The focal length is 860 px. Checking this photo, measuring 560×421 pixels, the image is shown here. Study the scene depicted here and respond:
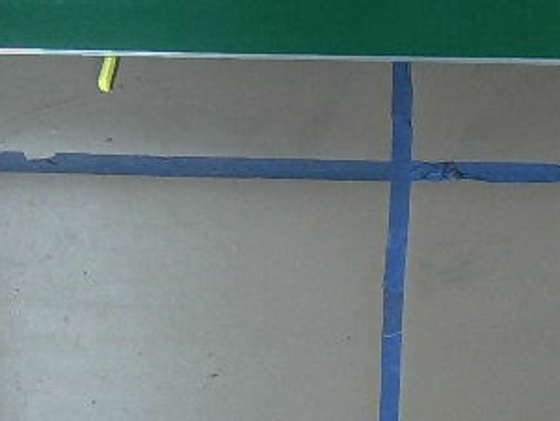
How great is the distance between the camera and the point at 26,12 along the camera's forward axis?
14.53 inches

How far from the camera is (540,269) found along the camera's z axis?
0.44 m

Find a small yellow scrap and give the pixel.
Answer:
(106,73)

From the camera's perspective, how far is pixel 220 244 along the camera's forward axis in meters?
0.45

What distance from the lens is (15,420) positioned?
0.47 meters

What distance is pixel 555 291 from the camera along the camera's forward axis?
43.8cm

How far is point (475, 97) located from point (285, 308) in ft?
0.47

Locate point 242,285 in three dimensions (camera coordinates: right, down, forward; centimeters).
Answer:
(-1.9, 4.0, 45.1)

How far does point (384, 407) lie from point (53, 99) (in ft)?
0.77

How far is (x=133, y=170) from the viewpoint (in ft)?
1.47

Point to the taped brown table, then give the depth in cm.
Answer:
(177,377), 45.9 cm

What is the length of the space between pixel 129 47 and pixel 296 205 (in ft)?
0.40

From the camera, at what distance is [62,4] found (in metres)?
0.37

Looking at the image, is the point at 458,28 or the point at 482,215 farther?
the point at 482,215

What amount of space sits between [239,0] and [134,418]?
231mm

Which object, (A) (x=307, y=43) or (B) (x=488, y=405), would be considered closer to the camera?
(A) (x=307, y=43)

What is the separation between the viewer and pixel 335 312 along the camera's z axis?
0.45m

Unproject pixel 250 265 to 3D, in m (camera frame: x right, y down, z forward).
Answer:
(-0.015, 0.029, 0.449)
